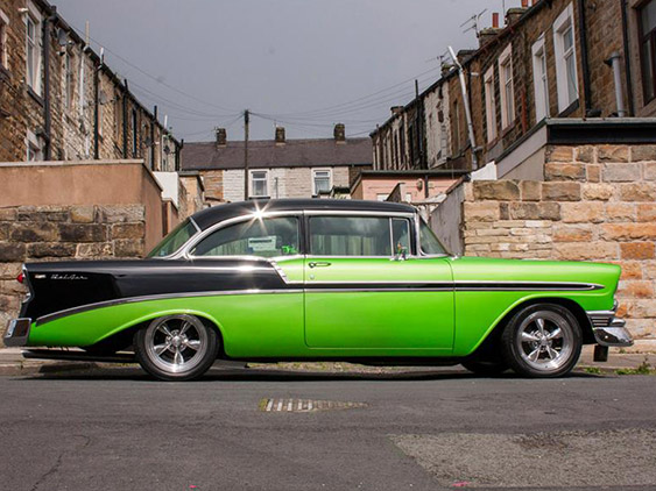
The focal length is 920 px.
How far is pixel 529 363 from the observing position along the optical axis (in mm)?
7956

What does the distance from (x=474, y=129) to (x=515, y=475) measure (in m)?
27.2

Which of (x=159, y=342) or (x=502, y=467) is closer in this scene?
(x=502, y=467)

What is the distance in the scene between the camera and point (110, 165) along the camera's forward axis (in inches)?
497

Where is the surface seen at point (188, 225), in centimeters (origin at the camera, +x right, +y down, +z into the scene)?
(-124, -18, 810)

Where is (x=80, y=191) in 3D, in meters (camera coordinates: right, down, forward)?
(-3.37, -0.74, 12.49)

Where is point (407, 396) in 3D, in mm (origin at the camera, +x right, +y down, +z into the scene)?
(564, 1074, 6547)

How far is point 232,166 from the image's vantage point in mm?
58334

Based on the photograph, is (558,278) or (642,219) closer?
(558,278)

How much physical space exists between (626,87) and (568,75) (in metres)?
3.85

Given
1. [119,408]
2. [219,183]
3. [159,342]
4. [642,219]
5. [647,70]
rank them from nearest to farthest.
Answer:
[119,408] < [159,342] < [642,219] < [647,70] < [219,183]

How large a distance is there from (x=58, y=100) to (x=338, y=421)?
68.2 feet

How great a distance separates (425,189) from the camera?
27.8 meters

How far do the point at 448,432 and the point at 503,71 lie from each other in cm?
2295

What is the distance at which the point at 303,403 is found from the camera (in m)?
6.19

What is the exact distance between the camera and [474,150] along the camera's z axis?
29.9m

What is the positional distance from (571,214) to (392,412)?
719 cm

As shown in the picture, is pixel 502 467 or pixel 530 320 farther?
pixel 530 320

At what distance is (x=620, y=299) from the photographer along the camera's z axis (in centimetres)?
1200

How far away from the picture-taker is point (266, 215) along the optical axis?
806 cm

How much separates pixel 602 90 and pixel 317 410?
1453 centimetres

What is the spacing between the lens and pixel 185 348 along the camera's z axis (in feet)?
25.1

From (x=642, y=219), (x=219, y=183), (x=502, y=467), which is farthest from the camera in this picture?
(x=219, y=183)
